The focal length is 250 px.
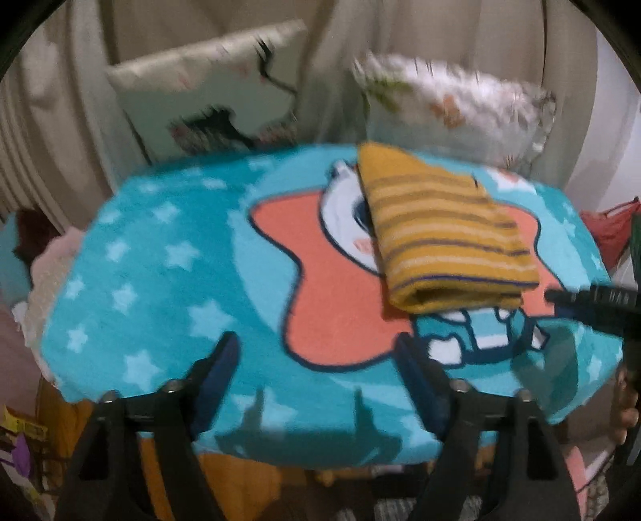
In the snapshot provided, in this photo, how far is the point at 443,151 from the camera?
43.4 cm

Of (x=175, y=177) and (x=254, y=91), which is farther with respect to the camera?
(x=175, y=177)

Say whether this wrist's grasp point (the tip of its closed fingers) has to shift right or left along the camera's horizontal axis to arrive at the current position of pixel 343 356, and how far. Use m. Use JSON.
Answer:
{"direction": "right", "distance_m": 0.025}

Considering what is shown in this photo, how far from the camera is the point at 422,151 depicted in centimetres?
44.8

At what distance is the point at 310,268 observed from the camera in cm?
28.7

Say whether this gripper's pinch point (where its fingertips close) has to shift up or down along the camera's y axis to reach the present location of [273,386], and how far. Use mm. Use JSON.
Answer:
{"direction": "down", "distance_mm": 75}

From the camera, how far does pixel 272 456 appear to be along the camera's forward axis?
17.0cm

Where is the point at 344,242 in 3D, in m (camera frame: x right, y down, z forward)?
(0.035, -0.033, 0.308)

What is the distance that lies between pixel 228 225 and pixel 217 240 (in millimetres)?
29

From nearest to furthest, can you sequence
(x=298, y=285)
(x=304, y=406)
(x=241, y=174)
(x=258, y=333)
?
1. (x=304, y=406)
2. (x=258, y=333)
3. (x=298, y=285)
4. (x=241, y=174)

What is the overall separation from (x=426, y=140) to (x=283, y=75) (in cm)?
30.8

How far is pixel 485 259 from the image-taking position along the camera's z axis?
223mm

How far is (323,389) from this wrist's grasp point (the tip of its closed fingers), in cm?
10.6

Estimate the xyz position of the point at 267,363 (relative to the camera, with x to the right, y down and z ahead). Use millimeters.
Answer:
(-48, 91, 222)

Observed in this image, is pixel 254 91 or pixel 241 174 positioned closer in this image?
pixel 254 91

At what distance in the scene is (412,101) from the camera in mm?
358

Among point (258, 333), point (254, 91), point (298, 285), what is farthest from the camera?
point (254, 91)

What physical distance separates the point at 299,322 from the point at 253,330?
48 mm

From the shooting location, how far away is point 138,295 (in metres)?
0.27

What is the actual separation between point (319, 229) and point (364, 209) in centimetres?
7.6

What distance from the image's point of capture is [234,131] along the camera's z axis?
1.290ft

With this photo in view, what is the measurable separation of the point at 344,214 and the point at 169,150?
414 millimetres

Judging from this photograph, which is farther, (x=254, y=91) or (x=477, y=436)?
(x=254, y=91)

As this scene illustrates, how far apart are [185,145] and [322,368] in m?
0.48

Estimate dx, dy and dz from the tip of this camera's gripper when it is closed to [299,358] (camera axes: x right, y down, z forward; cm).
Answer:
(-1.7, 5.1, 9.3)

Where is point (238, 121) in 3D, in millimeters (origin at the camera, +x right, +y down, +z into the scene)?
(-142, -268, 373)

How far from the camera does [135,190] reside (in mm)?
402
